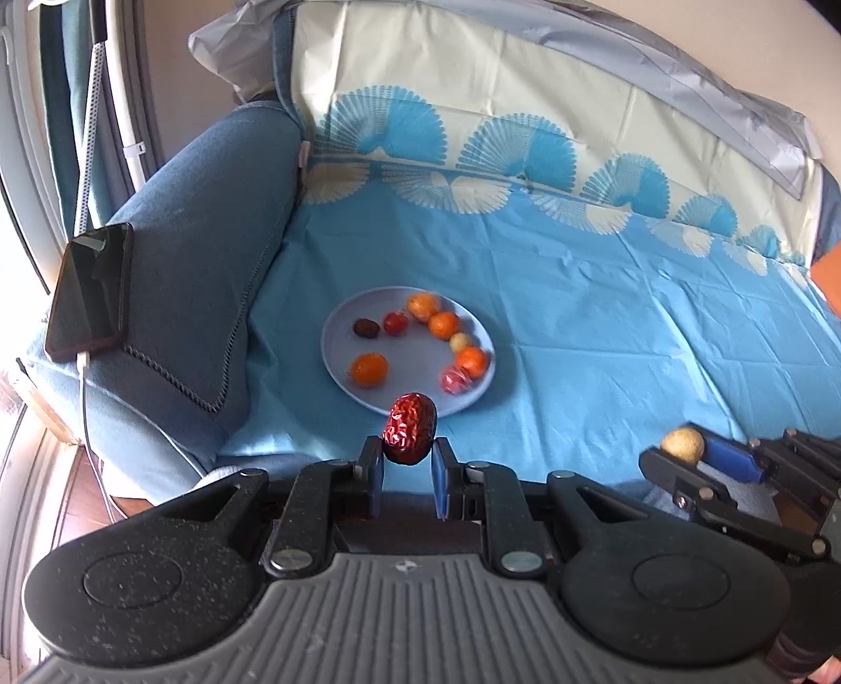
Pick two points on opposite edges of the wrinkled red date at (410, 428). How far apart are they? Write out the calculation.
Actual span ≈ 2.8 cm
Endpoints: (398, 463), (422, 394)
Span in the image = √((422 − 398)² + (463 − 394)²) = 73 px
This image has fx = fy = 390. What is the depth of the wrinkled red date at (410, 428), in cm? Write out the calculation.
Distance = focal length × actual span ÷ span in the image = 390 × 2.8 ÷ 73 = 15.0 cm
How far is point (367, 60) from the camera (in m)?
0.59
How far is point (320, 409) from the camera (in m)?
0.39
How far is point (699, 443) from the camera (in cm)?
15.0
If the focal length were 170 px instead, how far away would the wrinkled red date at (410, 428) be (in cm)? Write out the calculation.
Distance = focal length × actual span ÷ span in the image = 170 × 2.8 ÷ 73 = 6.5 cm
